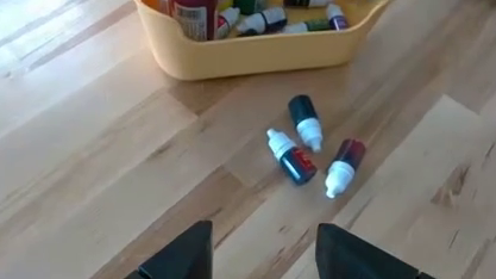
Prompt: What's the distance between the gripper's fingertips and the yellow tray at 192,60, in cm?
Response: 23 cm.

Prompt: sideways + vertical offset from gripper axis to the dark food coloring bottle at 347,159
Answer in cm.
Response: 7 cm to the right / 3 cm down.

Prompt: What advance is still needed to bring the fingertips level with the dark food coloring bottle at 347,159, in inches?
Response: 7 in.

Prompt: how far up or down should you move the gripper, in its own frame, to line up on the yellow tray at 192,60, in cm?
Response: 4 cm up.

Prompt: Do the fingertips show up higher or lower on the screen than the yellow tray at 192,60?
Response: Lower.

